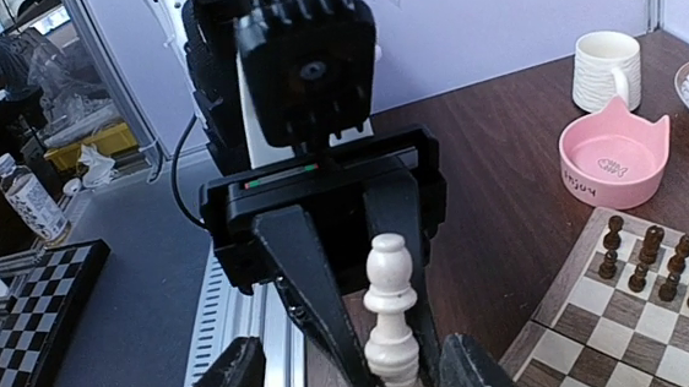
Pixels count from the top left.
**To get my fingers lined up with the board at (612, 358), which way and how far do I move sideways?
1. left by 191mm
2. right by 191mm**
2

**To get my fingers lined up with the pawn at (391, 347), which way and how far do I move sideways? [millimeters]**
right by 11mm

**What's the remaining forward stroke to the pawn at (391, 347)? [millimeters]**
11mm

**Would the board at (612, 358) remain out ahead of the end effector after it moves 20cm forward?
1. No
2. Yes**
1

